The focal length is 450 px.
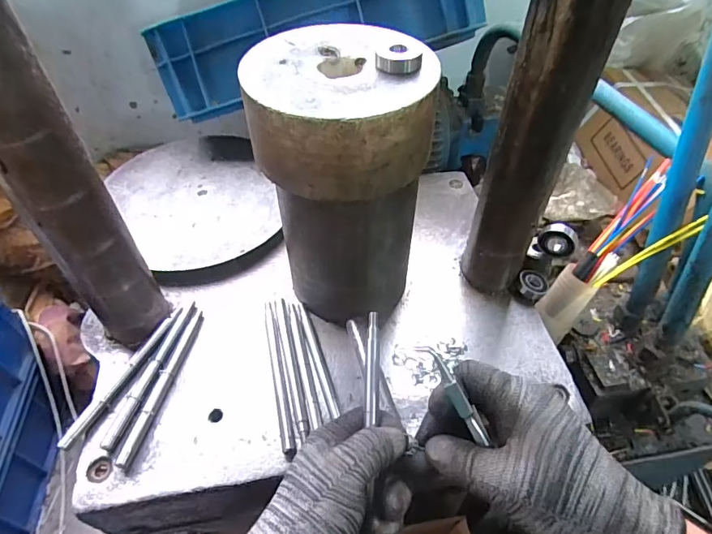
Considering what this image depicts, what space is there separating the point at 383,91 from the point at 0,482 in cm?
82.3

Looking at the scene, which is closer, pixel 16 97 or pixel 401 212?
pixel 16 97

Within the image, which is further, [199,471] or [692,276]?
[692,276]

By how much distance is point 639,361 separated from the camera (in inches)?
21.65

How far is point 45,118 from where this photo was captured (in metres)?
0.31

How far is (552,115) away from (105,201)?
14.50 inches

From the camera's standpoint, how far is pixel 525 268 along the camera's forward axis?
528mm

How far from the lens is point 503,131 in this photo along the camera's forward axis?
0.39 meters

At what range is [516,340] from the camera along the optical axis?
0.48 m

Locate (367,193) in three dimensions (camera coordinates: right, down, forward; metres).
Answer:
(0.009, -0.055, 0.338)

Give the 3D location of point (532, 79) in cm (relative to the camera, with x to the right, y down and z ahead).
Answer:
(13.3, -14.1, 34.3)

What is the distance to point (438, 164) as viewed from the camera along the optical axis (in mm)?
800

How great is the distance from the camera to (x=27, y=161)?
0.31m

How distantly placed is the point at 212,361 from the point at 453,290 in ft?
0.89

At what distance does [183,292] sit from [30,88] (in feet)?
0.89

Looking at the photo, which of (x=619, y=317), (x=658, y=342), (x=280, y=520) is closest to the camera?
(x=280, y=520)

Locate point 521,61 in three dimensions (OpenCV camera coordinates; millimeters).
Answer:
(125, -155, 343)

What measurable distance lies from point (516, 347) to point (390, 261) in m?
0.16

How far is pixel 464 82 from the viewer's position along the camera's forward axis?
0.84m

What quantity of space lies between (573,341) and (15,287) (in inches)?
38.55

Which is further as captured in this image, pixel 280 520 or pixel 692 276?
pixel 692 276

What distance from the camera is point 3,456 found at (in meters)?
0.71

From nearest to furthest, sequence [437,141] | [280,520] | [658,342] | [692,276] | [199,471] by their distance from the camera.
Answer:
[280,520] < [199,471] < [692,276] < [658,342] < [437,141]
